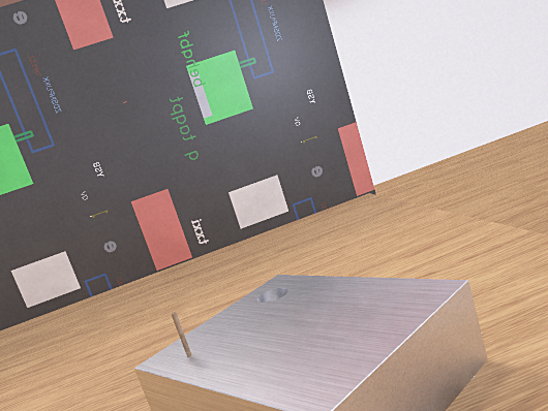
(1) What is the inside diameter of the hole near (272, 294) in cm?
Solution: 2.7
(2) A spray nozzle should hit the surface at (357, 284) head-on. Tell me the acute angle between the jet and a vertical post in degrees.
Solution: 0
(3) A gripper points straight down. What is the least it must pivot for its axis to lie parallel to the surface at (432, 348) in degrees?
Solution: 0
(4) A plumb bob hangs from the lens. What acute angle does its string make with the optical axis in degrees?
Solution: 79
